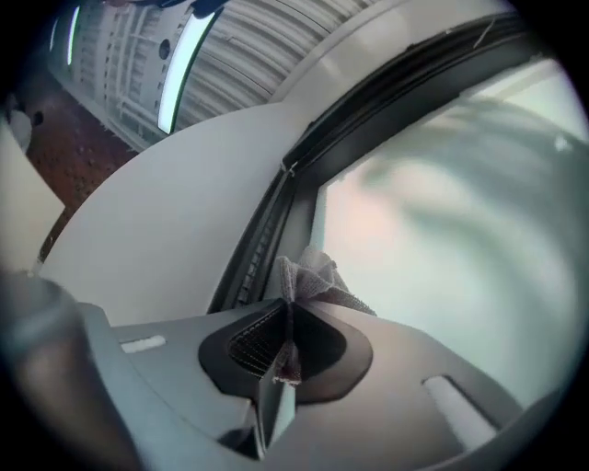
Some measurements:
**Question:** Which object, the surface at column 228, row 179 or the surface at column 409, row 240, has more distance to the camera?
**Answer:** surface at column 228, row 179

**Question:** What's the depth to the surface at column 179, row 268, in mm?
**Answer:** 178

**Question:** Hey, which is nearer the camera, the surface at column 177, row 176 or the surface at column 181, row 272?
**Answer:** surface at column 181, row 272

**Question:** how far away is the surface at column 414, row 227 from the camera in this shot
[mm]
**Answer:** 115

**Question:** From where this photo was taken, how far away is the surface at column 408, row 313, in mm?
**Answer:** 83

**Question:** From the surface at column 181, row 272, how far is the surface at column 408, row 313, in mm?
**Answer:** 281

